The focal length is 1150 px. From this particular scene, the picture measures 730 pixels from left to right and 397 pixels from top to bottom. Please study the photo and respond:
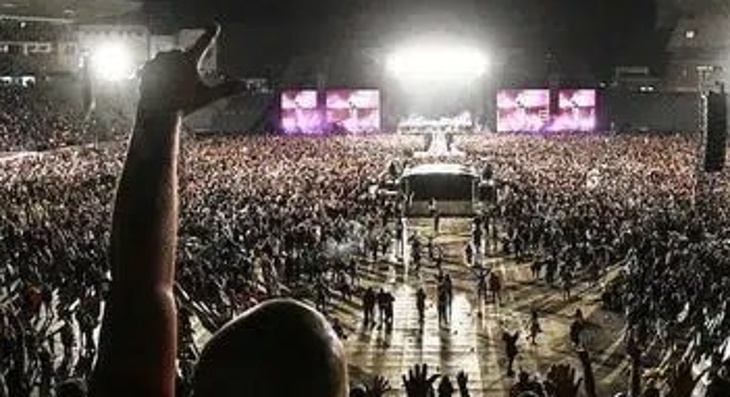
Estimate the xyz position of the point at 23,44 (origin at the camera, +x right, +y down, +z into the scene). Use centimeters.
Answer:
(-2196, -986, 7833)

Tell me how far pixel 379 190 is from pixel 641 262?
17975 mm

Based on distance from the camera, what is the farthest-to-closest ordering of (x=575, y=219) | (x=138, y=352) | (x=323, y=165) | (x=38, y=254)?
(x=323, y=165) > (x=575, y=219) > (x=38, y=254) > (x=138, y=352)

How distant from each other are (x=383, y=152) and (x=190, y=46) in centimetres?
6026

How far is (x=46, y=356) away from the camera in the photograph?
17.2m

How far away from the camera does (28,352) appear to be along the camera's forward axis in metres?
17.9

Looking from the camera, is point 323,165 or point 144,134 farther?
point 323,165

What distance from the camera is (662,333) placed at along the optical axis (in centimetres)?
2127

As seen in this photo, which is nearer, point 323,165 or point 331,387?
point 331,387

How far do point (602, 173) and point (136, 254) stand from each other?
1766 inches

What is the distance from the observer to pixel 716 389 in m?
9.28

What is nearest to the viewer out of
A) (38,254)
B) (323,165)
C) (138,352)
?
(138,352)

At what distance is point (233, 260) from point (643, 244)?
10.1 metres

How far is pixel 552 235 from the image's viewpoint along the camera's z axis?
30.6 meters

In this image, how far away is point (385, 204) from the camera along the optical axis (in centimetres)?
3972

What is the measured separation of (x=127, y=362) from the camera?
2.20 metres

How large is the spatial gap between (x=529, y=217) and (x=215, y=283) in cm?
1535

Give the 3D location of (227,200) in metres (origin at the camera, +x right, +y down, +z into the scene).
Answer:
(-4.34, 0.10, 37.51)

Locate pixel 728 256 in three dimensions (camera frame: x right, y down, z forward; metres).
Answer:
(8.10, 1.28, 24.99)

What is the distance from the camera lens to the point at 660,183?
138 feet

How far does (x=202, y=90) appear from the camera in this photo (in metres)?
2.52

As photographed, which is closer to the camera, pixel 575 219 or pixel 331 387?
pixel 331 387

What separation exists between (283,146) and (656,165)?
832 inches
